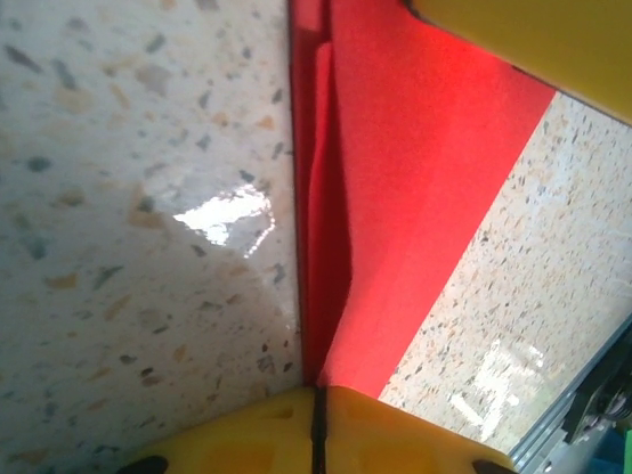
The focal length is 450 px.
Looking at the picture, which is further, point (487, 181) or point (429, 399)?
point (429, 399)

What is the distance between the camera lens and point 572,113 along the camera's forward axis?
0.407 ft

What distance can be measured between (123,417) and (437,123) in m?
0.071

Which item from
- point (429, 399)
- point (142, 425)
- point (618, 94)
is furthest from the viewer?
point (429, 399)

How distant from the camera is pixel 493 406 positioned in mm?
191

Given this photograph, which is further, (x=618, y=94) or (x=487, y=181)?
(x=487, y=181)

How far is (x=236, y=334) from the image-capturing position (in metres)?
0.070

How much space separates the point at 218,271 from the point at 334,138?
0.026m

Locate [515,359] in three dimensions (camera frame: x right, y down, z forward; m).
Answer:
(0.083, 0.051, 0.183)

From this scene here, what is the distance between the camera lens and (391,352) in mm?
108

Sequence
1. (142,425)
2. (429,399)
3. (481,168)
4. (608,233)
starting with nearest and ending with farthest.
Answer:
(142,425)
(481,168)
(429,399)
(608,233)

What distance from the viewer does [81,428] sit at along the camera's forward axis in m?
0.058

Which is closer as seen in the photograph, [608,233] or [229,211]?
[229,211]

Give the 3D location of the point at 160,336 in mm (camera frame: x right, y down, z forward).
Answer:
(-22, 14, 61)

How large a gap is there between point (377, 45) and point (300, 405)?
6.1 cm

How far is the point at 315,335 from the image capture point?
0.082 m

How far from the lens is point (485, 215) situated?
113mm

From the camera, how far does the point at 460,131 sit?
0.089m

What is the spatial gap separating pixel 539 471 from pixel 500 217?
330mm

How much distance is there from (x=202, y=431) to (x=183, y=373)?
0.036 feet

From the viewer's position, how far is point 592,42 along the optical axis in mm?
42

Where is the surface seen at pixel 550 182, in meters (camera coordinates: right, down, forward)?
(0.070, -0.016, 0.133)
